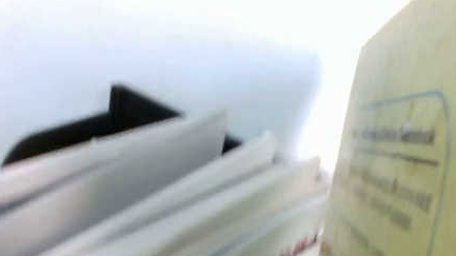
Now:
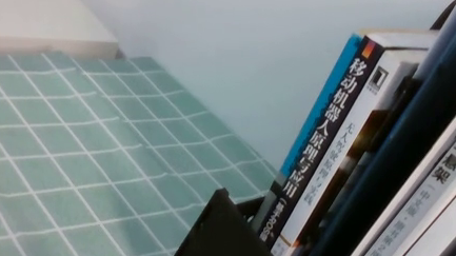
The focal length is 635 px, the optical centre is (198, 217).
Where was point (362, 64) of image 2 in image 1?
out of view
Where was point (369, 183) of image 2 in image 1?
out of view
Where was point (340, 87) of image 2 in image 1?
out of view
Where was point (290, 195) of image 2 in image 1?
out of view
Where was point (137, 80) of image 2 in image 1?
out of view
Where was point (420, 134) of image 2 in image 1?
out of view
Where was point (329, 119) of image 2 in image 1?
out of view
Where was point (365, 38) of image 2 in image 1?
out of view
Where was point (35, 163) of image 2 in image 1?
out of view
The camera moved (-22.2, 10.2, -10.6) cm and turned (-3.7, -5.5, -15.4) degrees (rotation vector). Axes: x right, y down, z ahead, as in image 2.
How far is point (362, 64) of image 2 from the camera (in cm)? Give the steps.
In image 1: out of view, so can't triangulate
Estimated depth: about 33.9 cm
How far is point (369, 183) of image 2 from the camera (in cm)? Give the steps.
In image 1: out of view, so can't triangulate
Estimated depth: about 35.4 cm
